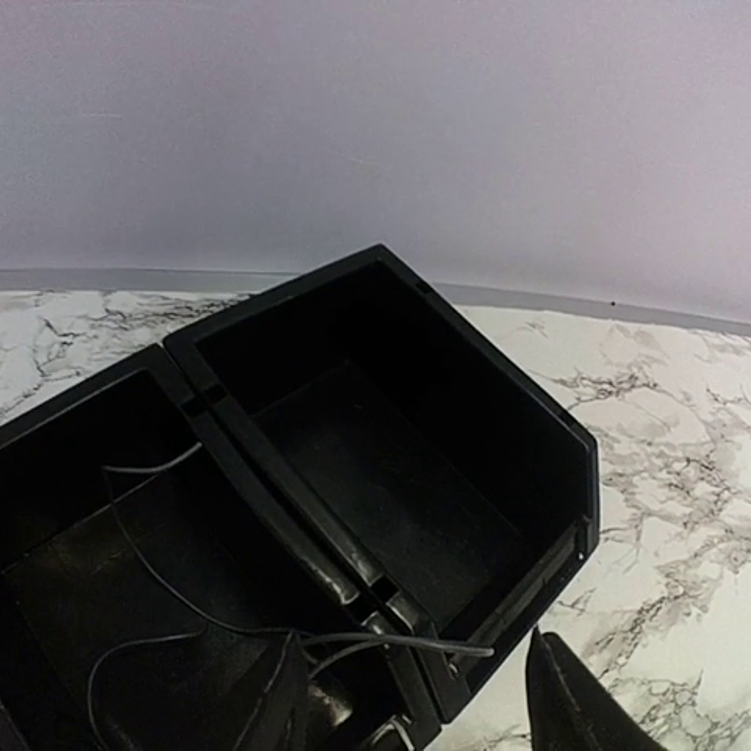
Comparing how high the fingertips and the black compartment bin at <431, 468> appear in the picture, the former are lower.
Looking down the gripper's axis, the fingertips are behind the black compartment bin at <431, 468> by 17.3 cm.
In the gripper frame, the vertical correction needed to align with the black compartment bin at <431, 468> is 6.9 cm down.
